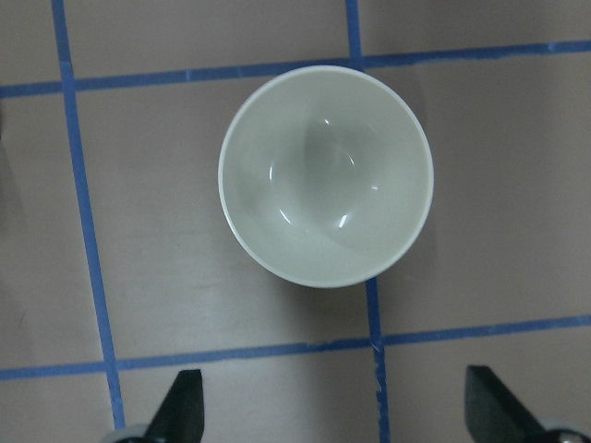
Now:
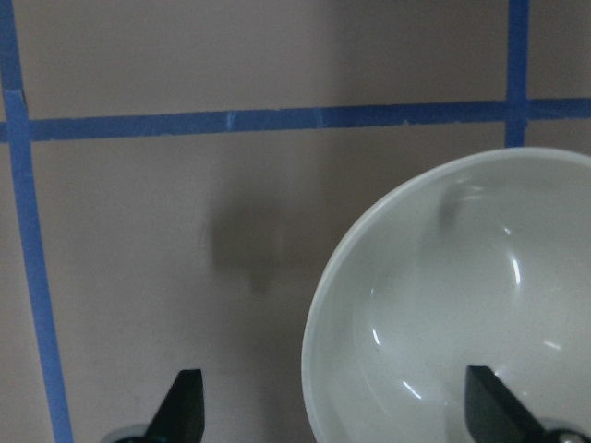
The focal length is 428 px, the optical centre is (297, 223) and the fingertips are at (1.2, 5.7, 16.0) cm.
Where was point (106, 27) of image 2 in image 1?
[116, 24]
